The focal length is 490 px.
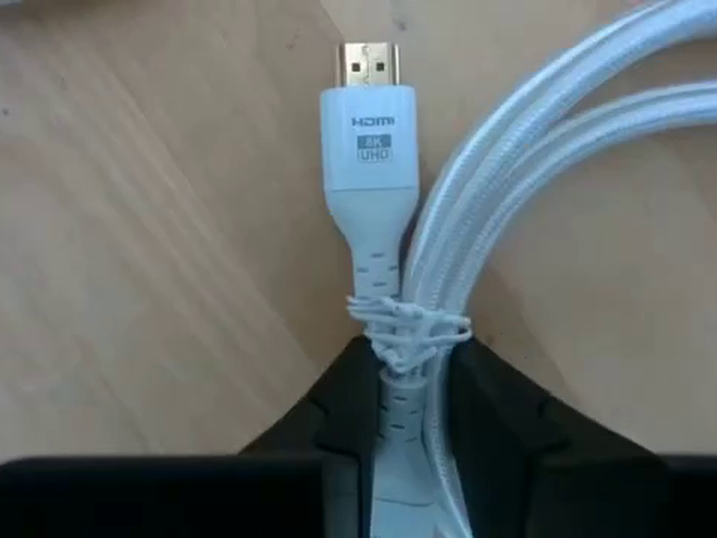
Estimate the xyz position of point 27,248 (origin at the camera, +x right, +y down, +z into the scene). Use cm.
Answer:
(-6.9, -0.4, 10.0)

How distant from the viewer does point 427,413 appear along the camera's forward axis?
0.089m

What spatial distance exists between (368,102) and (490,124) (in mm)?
21

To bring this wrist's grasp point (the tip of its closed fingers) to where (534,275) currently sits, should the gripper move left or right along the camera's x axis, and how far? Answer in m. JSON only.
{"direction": "right", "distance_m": 0.022}

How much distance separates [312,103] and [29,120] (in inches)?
2.27

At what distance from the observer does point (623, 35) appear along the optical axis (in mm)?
81

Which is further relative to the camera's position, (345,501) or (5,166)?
(5,166)

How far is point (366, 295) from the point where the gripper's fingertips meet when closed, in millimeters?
27

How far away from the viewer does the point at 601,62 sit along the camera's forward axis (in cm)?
8.1

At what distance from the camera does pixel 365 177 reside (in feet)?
0.267

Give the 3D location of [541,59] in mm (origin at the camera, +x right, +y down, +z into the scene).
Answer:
(34, -39, 88)

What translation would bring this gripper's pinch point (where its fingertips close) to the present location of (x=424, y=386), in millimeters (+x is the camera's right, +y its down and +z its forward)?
(2, 2, -21)

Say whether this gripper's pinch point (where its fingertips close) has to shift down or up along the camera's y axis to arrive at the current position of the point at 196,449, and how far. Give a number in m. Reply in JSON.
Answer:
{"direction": "down", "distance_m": 0.020}

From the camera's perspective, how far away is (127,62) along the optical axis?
0.306 feet

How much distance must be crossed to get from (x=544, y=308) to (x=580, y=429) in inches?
1.30

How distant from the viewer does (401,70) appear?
0.296ft

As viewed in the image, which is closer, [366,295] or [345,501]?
[345,501]

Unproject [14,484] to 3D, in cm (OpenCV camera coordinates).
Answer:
(-2.5, 1.6, 3.4)

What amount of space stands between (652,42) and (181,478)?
9.4 centimetres

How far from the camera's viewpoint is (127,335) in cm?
10.2

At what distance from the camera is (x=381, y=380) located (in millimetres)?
88

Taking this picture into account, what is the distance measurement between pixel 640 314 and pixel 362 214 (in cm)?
5.7

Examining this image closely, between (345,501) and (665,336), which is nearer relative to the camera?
(345,501)

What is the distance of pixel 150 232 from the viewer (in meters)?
0.098

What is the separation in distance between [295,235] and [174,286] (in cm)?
2.8
